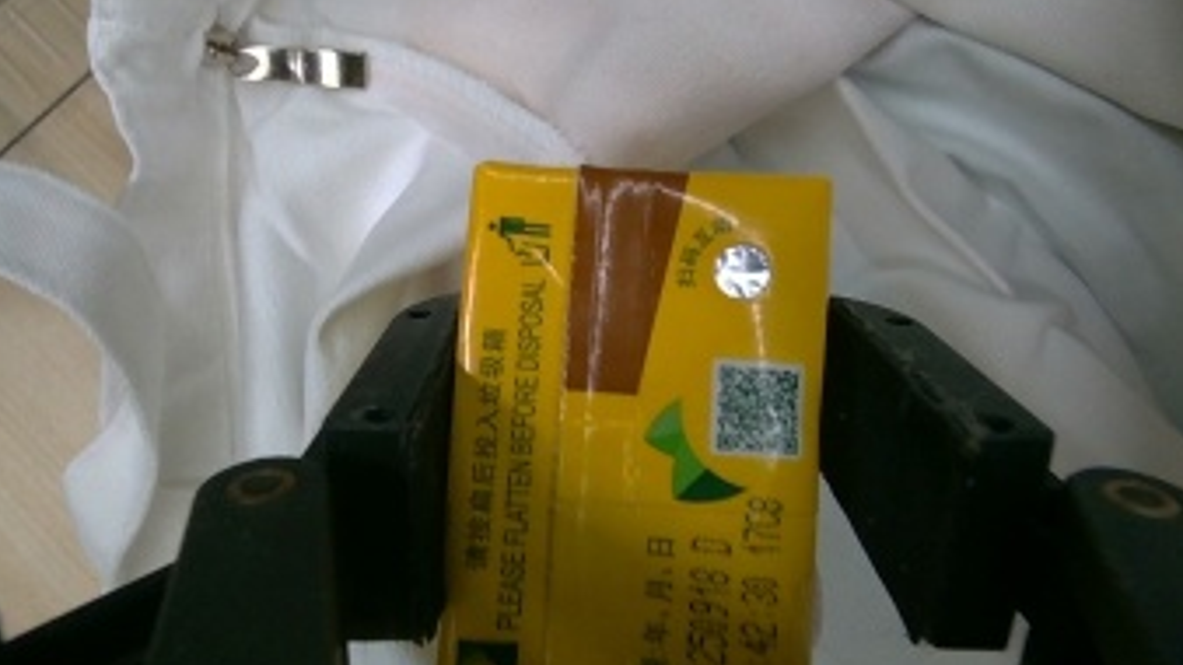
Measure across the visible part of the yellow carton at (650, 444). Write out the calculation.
Actual size ~ 3.6 cm
Edge pixels: (458, 435), (818, 452)
Apparent size = sqrt((818 - 458)**2 + (452 - 435)**2) = 360 px
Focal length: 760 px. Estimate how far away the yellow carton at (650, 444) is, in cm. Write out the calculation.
Depth = focal length * actual size / apparent size = 760 * 3.6 / 360 = 7.6 cm
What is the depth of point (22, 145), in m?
0.192
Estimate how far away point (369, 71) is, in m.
0.176
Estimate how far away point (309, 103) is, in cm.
17.5
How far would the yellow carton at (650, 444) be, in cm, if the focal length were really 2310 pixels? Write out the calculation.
Depth = focal length * actual size / apparent size = 2310 * 3.6 / 360 = 23.1 cm
